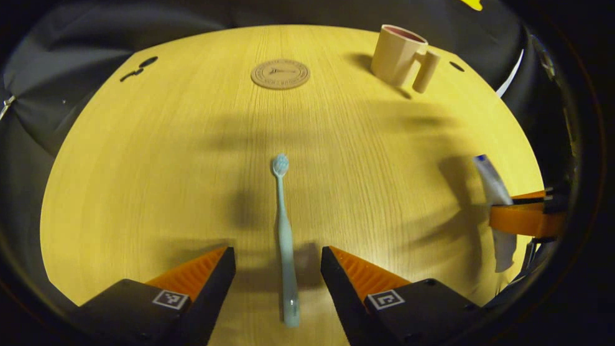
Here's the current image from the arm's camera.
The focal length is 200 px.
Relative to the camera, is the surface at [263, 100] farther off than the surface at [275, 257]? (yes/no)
yes
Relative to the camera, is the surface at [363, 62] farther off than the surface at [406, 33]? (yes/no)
yes
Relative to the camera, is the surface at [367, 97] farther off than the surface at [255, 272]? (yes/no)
yes
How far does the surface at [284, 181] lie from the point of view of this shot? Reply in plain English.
The z-distance from the camera to the surface at [284, 181] is 18.2 centimetres.
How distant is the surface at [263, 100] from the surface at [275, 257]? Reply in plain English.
Going straight from the surface at [275, 257] to the surface at [263, 100] covers 20.4 centimetres.
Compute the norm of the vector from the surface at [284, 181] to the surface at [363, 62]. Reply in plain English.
The surface at [363, 62] lies at a distance from the surface at [284, 181] of about 30.1 centimetres.
